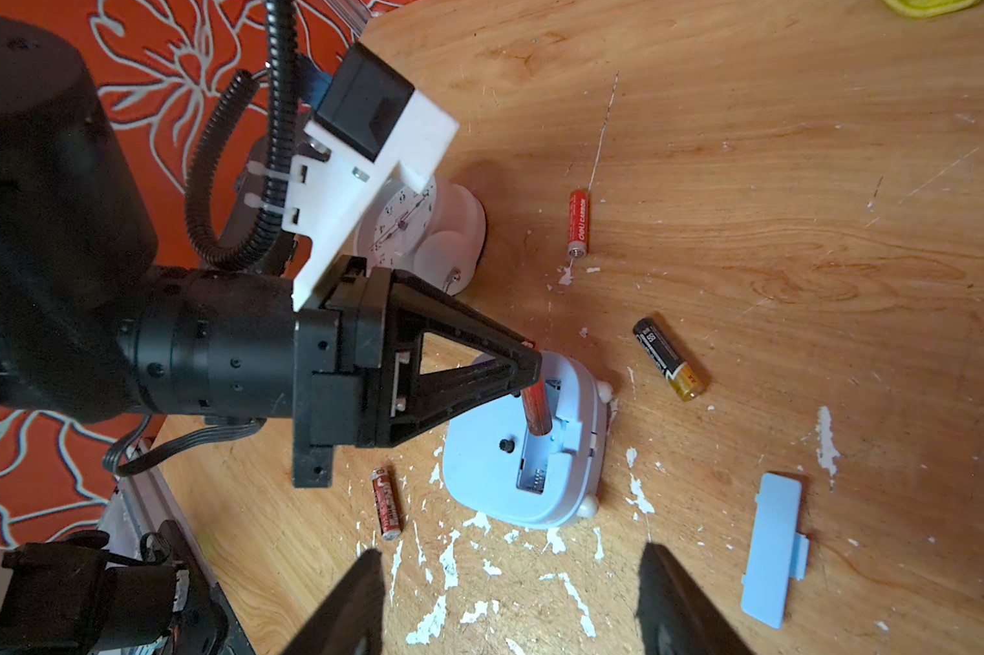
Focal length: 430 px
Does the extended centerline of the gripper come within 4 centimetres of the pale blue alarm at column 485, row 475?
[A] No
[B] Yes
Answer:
A
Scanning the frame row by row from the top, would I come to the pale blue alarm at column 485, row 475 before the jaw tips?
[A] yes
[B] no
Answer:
A
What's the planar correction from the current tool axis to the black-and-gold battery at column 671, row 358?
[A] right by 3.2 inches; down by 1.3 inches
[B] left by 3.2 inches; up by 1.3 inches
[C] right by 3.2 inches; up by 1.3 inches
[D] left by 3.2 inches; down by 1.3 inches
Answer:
A
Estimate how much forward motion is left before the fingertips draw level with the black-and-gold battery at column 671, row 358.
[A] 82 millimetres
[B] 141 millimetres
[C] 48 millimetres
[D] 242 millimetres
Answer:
B
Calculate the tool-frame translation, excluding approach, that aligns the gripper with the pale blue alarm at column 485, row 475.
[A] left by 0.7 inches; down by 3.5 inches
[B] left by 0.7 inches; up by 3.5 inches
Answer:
A
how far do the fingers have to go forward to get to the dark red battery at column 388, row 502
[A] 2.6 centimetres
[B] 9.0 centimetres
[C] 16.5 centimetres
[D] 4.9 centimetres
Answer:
C
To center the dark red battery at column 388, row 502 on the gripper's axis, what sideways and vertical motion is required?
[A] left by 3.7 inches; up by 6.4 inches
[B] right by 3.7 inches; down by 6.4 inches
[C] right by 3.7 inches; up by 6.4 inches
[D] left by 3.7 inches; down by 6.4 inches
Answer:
D
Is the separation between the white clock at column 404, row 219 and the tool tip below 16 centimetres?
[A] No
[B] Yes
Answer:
A
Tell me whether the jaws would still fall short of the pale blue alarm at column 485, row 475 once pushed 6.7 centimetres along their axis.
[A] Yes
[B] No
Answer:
A
